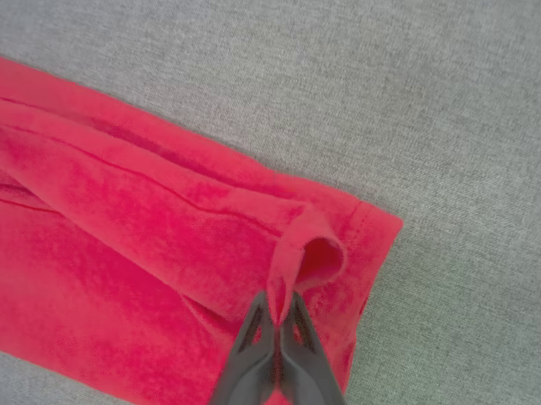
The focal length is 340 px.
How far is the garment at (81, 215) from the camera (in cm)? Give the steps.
Physical size ≈ 12.8 cm
Edge pixels: (23, 358), (127, 105)
Apparent size = √((127 - 23)² + (358 - 105)²) = 274 px
Distance from the camera = focal length · physical size / apparent size = 340 · 12.8 / 274 = 15.9 cm
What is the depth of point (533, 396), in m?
0.13
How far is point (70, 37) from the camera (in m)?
0.16
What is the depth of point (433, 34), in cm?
14.1
